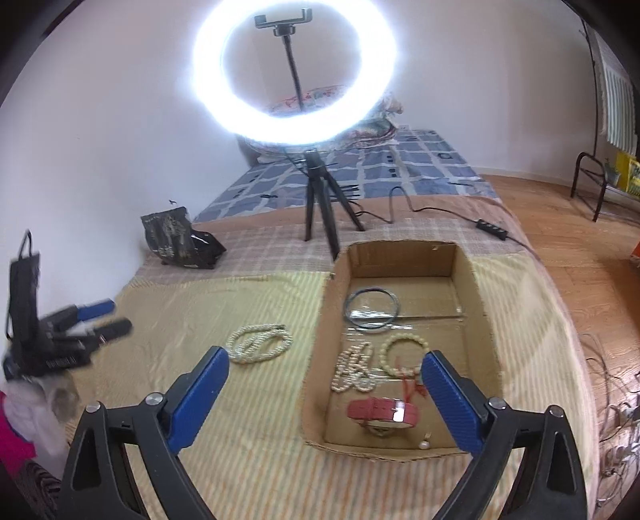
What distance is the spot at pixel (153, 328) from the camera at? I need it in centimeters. roughly 39.0 centimeters
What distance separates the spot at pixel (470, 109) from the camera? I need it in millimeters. roughly 1058 millimeters
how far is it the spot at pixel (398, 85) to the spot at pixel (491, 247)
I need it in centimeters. roughly 133.6 centimeters
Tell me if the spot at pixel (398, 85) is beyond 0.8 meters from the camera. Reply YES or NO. YES
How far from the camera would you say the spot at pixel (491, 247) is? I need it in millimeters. roughly 363 millimeters
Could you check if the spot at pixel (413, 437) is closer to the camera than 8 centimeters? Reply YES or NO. NO
